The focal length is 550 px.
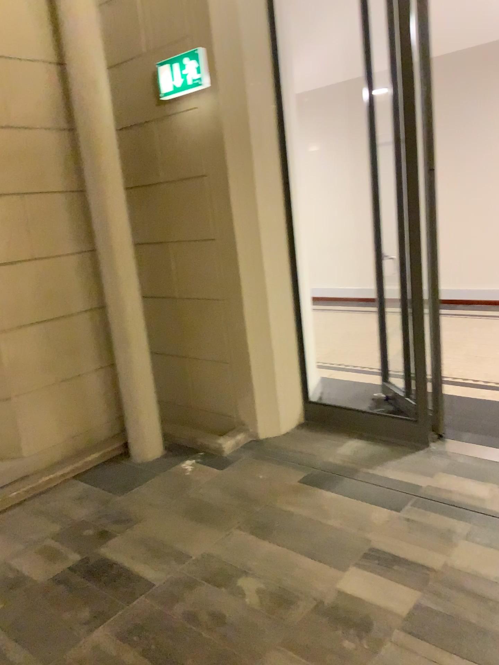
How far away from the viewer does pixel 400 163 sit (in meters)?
3.04

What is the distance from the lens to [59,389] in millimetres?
3617

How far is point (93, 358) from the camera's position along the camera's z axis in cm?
380

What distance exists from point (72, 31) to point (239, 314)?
1.82m

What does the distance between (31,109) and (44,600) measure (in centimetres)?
270

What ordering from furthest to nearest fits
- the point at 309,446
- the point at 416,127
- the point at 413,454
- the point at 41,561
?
the point at 309,446 > the point at 413,454 > the point at 416,127 > the point at 41,561

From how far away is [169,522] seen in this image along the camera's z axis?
2723mm

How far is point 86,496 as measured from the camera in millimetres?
3062

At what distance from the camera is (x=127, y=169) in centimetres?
381

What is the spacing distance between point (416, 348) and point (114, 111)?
2.52m

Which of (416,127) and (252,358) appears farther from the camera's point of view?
(252,358)

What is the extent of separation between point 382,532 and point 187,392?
6.13 feet

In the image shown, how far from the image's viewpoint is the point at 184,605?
213 centimetres

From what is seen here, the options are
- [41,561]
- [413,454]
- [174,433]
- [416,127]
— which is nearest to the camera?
[41,561]

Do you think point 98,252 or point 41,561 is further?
point 98,252

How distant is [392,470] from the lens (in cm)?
298

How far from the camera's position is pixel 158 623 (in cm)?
205

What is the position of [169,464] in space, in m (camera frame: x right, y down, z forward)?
(-0.48, 0.85, 3.37)

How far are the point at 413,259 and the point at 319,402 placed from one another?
121 centimetres

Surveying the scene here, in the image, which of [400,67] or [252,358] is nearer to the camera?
[400,67]

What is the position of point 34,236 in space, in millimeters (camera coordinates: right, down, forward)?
(-1322, -547, 3412)

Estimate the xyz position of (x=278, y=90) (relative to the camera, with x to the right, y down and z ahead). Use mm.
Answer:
(183, -1440, 3402)

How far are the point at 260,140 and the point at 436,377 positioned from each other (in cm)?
176
